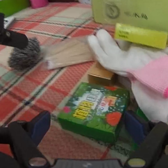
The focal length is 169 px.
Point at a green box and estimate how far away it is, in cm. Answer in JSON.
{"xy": [94, 110], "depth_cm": 15.4}
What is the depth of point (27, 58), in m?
0.26
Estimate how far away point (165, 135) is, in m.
0.08
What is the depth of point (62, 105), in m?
0.21
